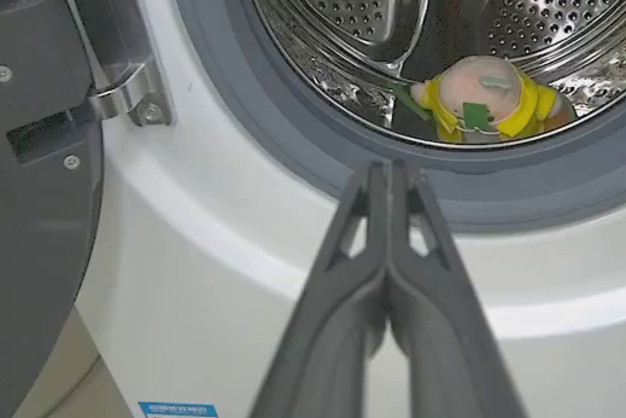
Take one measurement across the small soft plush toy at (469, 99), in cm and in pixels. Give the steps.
Physical size ≈ 14.0 cm
Endpoints: (414, 99), (566, 99)
Apparent size = 566 − 414 = 152 px
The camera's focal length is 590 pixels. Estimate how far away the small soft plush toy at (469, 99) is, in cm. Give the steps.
Distance = focal length × physical size ÷ apparent size = 590 × 14.0 ÷ 152 = 54.3 cm
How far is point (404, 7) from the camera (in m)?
0.653
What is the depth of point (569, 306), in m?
0.422
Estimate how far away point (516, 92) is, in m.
0.520
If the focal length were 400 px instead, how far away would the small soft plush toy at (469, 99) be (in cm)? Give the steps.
Distance = focal length × physical size ÷ apparent size = 400 × 14.0 ÷ 152 = 36.8 cm
